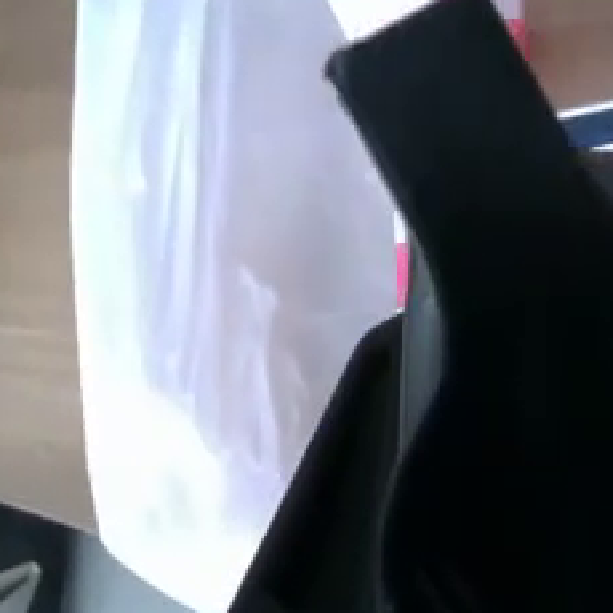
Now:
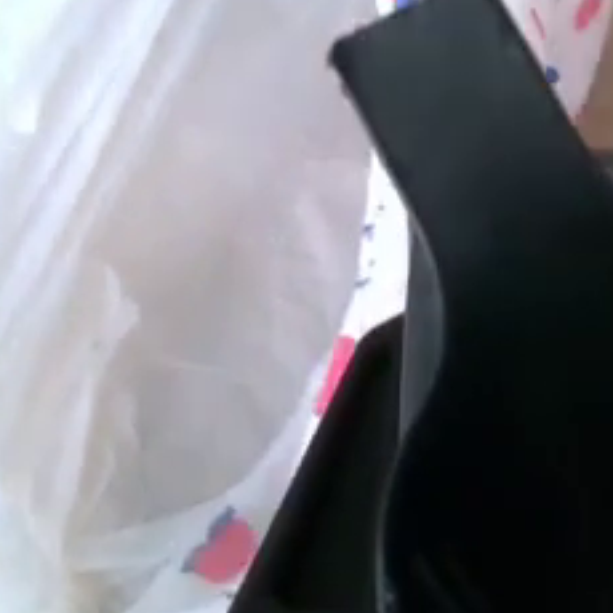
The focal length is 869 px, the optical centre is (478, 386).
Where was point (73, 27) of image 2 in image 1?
[142, 101]
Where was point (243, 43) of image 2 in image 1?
[267, 55]
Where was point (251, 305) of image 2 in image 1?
[351, 253]
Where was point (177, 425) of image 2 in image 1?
[332, 364]
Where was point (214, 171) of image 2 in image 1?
[287, 163]
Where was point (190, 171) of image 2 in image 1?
[269, 170]
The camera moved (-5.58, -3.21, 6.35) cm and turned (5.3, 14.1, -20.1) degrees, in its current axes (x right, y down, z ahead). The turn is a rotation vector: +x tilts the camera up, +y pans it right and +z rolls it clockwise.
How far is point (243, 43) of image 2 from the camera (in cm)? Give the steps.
Same point in image 1: (267, 55)
Lens distortion: small
With the camera's turn undone = (267, 55) rotated by (-5.3, -14.1, 20.1) degrees = (162, 30)
Shift in x = 162 - 243 = -81 px
Pixels from centre = 162 - 478 = -316 px
Depth = (focal length * move right - pixels from centre * move ahead) / shift = (869 * (-5.58) - (-316) * 6.35) / (-81) = (-4849.02 - (-2006.6)) / (-81) = -2842.42 / (-81) = 35.1 cm
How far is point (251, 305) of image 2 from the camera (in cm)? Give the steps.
Same point in image 1: (351, 253)
Lens distortion: small
With the camera's turn undone = (351, 253) rotated by (-5.3, -14.1, 20.1) degrees = (171, 252)
Shift in x = 171 - 251 = -80 px
Pixels from centre = 171 - 478 = -307 px
Depth = (focal length * move right - pixels from centre * move ahead) / shift = (869 * (-5.58) - (-307) * 6.35) / (-80) = (-4849.02 - (-1949.45)) / (-80) = -2899.57 / (-80) = 36.2 cm
